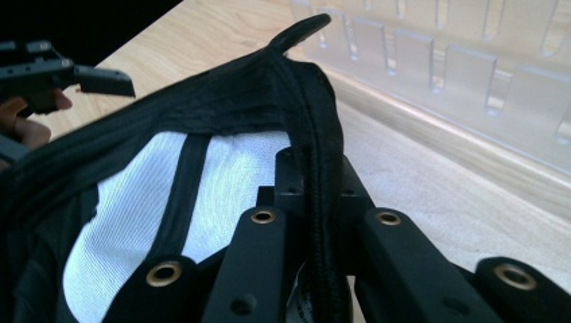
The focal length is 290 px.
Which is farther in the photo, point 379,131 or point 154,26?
point 154,26

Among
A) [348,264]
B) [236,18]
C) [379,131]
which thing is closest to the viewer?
[348,264]

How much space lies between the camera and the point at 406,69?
22.0 centimetres

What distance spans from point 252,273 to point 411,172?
7.39 inches

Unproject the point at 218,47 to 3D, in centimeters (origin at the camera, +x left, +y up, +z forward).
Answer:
(8.8, 15.1, 38.7)

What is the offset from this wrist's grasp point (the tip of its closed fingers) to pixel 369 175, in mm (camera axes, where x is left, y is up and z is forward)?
(-56, -4, 110)

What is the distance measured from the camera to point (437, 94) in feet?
0.701

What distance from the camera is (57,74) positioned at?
0.627 ft

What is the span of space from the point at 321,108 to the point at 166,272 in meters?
0.075

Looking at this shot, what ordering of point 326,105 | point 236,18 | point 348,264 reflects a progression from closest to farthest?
point 348,264, point 326,105, point 236,18

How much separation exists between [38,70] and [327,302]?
224mm

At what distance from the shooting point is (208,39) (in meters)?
0.408

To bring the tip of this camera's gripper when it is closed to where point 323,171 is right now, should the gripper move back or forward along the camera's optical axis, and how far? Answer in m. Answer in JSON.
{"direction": "back", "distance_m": 0.025}

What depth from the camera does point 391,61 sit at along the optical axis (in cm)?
22.5

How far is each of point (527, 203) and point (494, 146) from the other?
0.045 meters

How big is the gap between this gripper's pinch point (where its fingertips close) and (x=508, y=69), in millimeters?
138

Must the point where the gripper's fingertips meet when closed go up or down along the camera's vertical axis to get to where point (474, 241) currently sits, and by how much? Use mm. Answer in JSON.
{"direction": "down", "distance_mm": 43}

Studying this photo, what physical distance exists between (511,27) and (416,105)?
0.081m

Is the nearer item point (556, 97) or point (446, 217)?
point (556, 97)

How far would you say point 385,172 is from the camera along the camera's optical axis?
0.722 feet

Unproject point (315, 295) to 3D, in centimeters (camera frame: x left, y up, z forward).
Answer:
(-0.8, -3.4, 7.4)

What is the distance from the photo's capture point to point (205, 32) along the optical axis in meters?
0.419

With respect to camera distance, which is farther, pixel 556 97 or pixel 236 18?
pixel 236 18

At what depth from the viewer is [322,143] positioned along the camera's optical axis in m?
0.094

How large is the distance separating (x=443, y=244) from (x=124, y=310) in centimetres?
18.6

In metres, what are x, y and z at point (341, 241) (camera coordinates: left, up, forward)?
(-0.016, -0.022, 0.081)

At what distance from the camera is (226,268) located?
56mm
